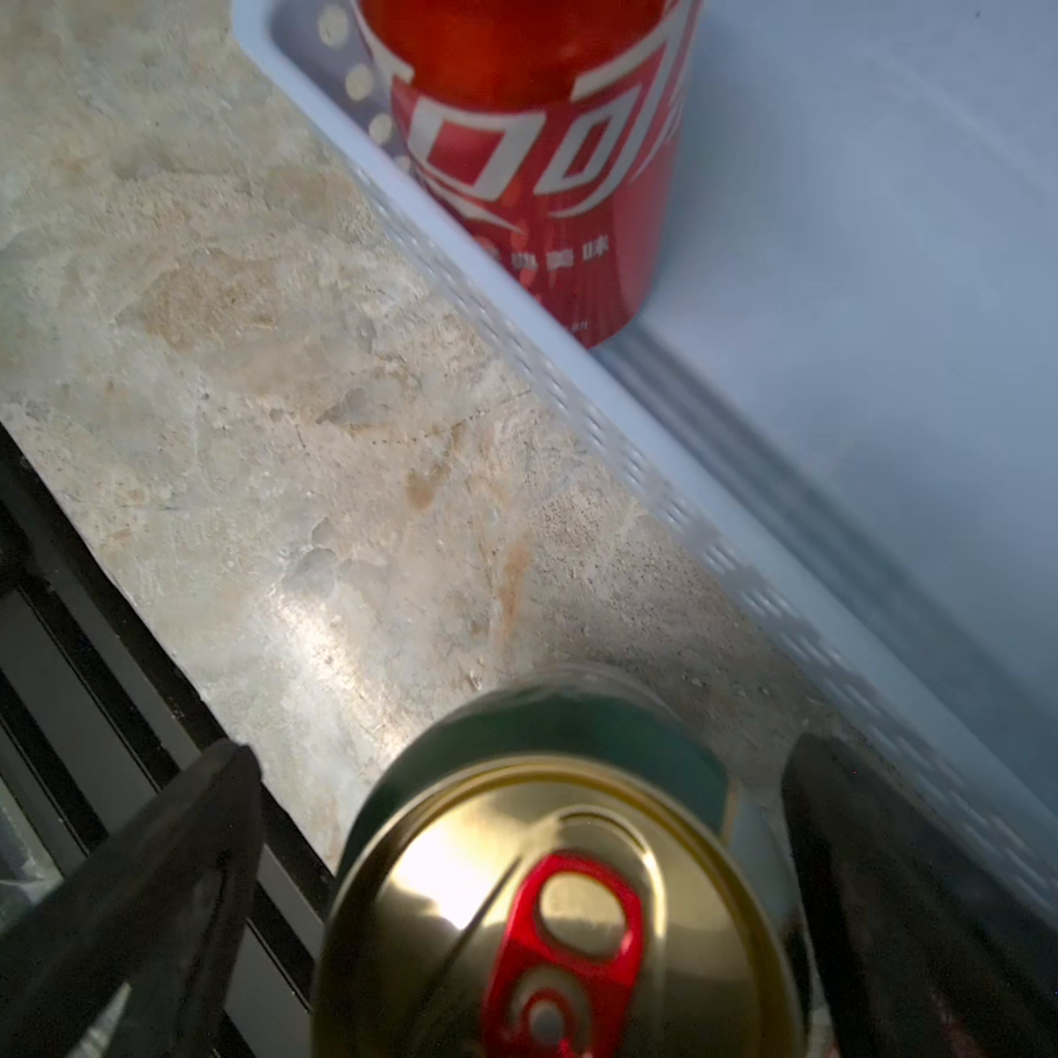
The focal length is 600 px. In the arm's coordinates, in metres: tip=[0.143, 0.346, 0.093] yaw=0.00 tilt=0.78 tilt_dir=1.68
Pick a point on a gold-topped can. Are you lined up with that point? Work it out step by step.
Gold-topped can: at (568, 909)
Where the gripper would land if lowered vertically: (516, 862)
Gap right in the picture ≈ 0.009 m
Gap up in the picture ≈ -0.001 m
Picture right, in the arm's axes = (cos(yaw), sin(yaw)) = (cos(0.00), sin(0.00)) = (1.000, 0.000)
Picture up, in the arm's axes = (-sin(yaw), cos(yaw)) = (0.000, 1.000)
Move = gap right · picture right + gap up · picture up = 0.009 · (1.000, 0.000) + (-0.001) · (0.000, 1.000) = (0.009, -0.001) m
Goal = tip + move = (0.143, 0.346) + (0.009, -0.001) = (0.152, 0.345) m
Length of the move = √(0.009² + (-0.001)²) = 0.009 m
Lined up (within 0.02 m)? 0.009 < 0.02, so yes
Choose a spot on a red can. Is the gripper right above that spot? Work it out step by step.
Red can: at (532, 90)
Where the gripper would land if lowered vertically: (516, 862)
Gap right in the picture ≈ 0.006 m
Gap up in the picture ≈ 0.117 m
Picture right, in the arm's axes = (cos(yaw), sin(yaw)) = (cos(0.00), sin(0.00)) = (1.000, 0.000)
Picture up, in the arm's axes = (-sin(yaw), cos(yaw)) = (0.000, 1.000)
Move = gap right · picture right + gap up · picture up = 0.006 · (1.000, 0.000) + 0.117 · (0.000, 1.000) = (0.006, 0.117) m
Goal = tip + move = (0.143, 0.346) + (0.006, 0.117) = (0.149, 0.463) m
Length of the move = √(0.006² + 0.117²) = 0.117 m
Lined up (within 0.02 m)? 0.117 ≥ 0.02, so no
